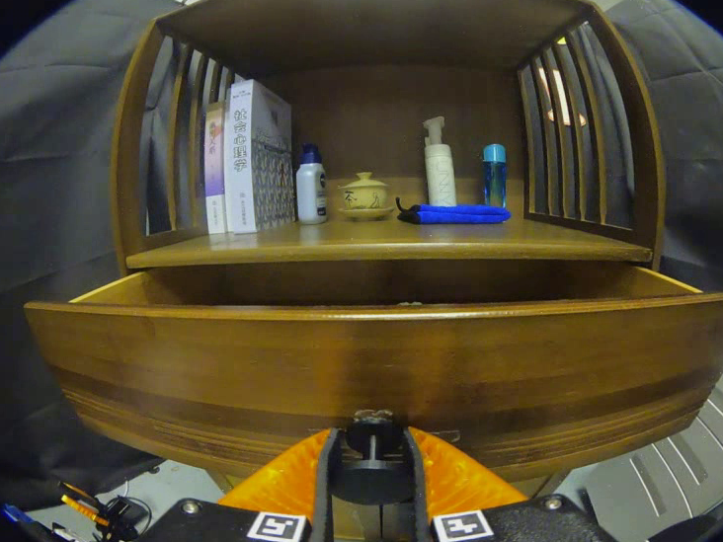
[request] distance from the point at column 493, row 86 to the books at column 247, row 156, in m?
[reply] 0.484
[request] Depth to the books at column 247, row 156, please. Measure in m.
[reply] 0.377
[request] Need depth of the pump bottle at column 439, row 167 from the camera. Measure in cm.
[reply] 47.3
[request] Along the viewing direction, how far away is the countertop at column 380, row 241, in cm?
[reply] 28.3
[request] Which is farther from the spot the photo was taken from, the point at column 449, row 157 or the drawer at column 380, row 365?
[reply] point at column 449, row 157
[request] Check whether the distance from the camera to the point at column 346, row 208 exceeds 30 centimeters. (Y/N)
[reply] Y
